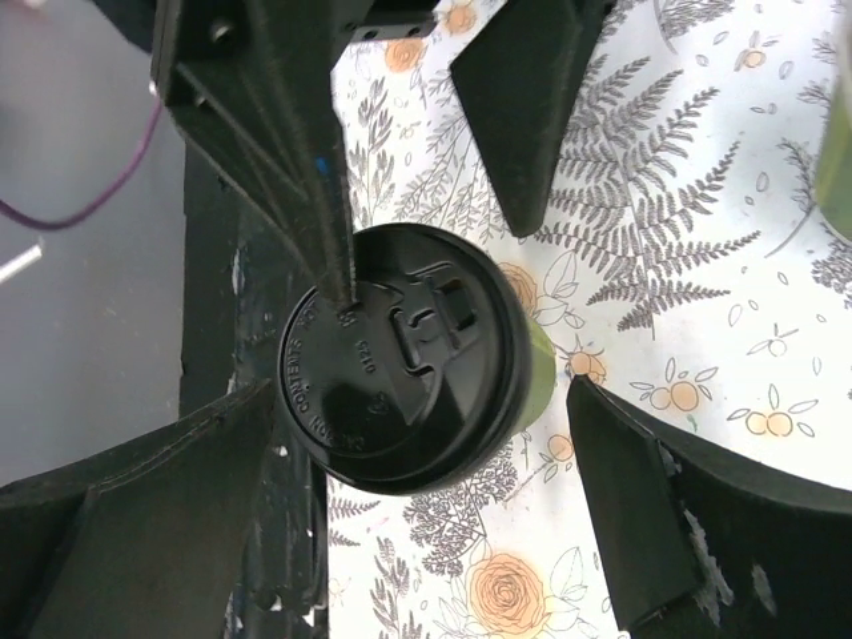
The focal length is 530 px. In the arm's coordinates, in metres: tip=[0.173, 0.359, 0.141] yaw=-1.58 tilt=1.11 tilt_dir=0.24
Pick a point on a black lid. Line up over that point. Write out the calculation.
Black lid: at (406, 386)
Spot straight below the gripper: (428, 393)
Offset right in the image ≈ -0.007 m
Offset up in the image ≈ 0.002 m
Image right, in the arm's axes = (cos(yaw), sin(yaw)) = (cos(-1.58), sin(-1.58)) = (-0.009, -1.000)
Image up, in the arm's axes = (-sin(yaw), cos(yaw)) = (1.000, -0.009)
Move = offset right · image right + offset up · image up = -0.007 · (-0.009, -1.000) + 0.002 · (1.000, -0.009) = (0.002, 0.007) m
New position = tip + move = (0.173, 0.359) + (0.002, 0.007) = (0.175, 0.366) m
Distance to move = √(0.002² + 0.007²) = 0.007 m
Lined up to begin with (within 0.02 m)? 0.007 < 0.02, so yes
